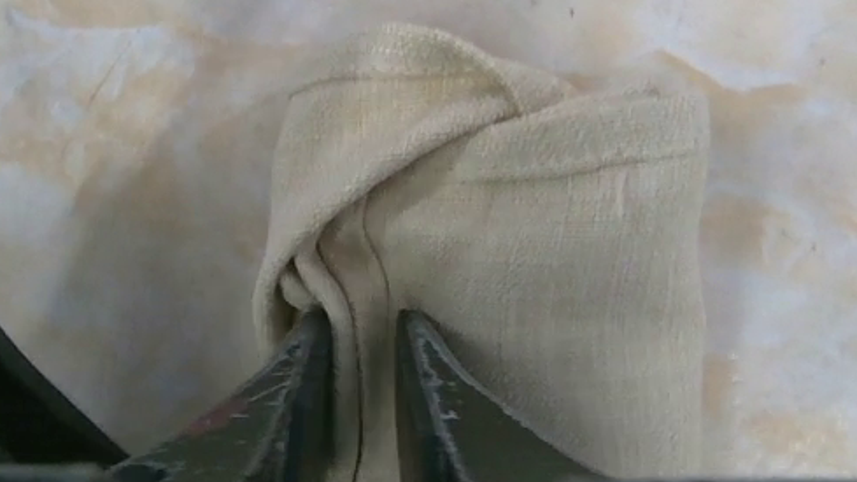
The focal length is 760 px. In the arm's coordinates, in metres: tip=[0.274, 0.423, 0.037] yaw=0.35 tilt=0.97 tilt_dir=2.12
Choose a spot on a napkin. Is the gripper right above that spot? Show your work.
Napkin: pixel (519, 219)
Where the gripper would land: (373, 325)
Offset right in the image ≈ 0.030 m
Offset up in the image ≈ 0.021 m
Image right, in the arm's axes = (cos(yaw), sin(yaw)) = (cos(0.35), sin(0.35)) = (0.939, 0.343)
Image up, in the arm's axes = (-sin(yaw), cos(yaw)) = (-0.343, 0.939)
Move = offset right * image right + offset up * image up = 0.030 * (0.939, 0.343) + 0.021 * (-0.343, 0.939) = (0.021, 0.030) m
Goal = tip + move = (0.274, 0.423) + (0.021, 0.030) = (0.295, 0.453) m
Length of the move = sqrt(0.021^2 + 0.030^2) = 0.037 m
Lined up (within 0.02 m)? 0.037 >= 0.02, so no
